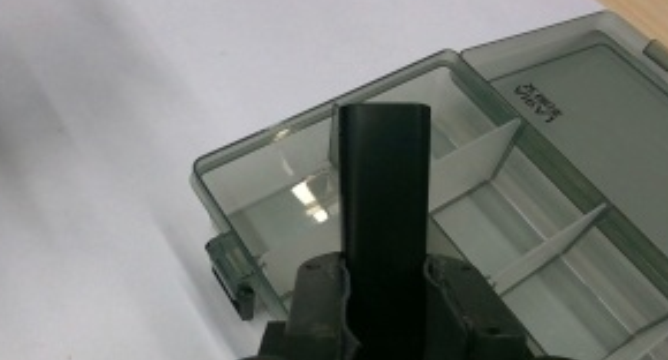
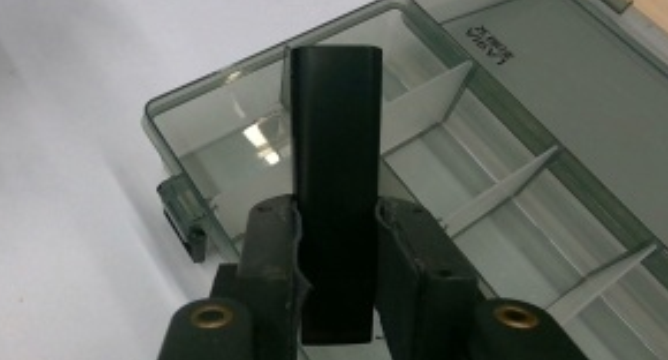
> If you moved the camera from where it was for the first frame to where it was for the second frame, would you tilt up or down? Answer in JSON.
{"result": "down"}
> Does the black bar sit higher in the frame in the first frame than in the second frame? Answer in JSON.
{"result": "no"}
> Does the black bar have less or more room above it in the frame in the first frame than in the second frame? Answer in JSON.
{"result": "more"}
